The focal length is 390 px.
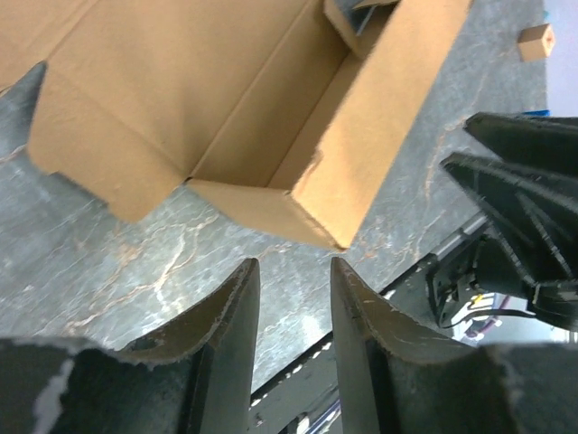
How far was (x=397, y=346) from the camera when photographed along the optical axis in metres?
0.068

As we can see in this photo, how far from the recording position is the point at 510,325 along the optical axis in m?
0.553

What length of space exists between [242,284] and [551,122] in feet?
0.550

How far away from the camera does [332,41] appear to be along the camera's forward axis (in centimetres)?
29.6

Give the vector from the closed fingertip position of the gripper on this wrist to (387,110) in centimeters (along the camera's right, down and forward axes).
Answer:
(5.0, -7.5, 5.5)

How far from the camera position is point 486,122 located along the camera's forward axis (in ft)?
0.650

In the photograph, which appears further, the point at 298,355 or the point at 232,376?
the point at 298,355

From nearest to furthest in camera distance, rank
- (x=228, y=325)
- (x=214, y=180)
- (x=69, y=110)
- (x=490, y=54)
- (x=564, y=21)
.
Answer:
(x=228, y=325)
(x=69, y=110)
(x=214, y=180)
(x=490, y=54)
(x=564, y=21)

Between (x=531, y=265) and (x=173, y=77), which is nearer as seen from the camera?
(x=531, y=265)

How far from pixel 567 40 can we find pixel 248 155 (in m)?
0.563

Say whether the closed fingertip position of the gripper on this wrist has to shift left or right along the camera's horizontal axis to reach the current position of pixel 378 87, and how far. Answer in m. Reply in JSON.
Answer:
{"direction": "right", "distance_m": 0.044}

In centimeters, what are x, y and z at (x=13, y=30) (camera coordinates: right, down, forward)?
(-12.4, -8.4, 17.8)

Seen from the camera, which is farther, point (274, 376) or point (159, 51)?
point (274, 376)

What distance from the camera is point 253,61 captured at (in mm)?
255

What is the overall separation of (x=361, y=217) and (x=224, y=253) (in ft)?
0.329

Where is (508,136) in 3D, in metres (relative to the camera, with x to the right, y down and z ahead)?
(0.112, -0.041, 0.196)

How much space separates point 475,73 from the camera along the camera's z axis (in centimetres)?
43.3

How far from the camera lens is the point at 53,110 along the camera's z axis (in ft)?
0.625

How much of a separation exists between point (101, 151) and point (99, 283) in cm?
7.0

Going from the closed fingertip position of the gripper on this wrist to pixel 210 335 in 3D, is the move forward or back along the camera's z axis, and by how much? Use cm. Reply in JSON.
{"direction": "back", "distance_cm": 7.0}

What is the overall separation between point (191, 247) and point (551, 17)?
62.2cm

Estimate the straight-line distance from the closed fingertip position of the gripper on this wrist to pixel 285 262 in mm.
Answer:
141

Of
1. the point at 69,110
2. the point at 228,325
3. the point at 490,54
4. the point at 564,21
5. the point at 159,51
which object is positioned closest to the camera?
the point at 228,325

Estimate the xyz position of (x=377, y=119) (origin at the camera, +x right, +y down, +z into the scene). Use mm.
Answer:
(45, -50, 200)

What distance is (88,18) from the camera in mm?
195

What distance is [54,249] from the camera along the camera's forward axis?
0.197m

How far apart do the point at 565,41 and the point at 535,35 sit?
12.0 centimetres
